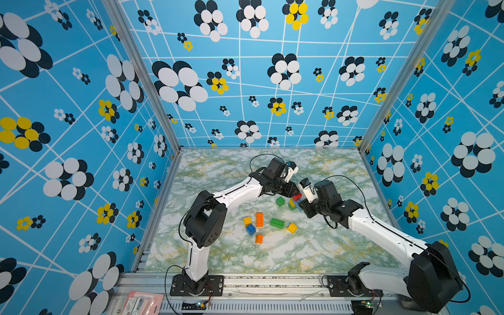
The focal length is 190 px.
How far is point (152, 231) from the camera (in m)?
0.918
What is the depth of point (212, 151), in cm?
121.6
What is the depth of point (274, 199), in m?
0.989
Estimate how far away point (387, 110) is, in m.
1.007
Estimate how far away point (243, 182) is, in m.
0.626
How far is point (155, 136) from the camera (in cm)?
103.7
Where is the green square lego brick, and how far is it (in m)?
(280, 201), 0.954 m
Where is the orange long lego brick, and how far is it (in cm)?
(259, 217), 92.3 cm
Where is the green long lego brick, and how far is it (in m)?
(274, 222), 0.901 m
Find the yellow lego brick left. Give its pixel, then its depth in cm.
(247, 221), 88.8 cm
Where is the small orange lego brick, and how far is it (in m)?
(259, 238), 0.849 m
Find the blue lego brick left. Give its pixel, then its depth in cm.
(251, 229), 86.2 cm
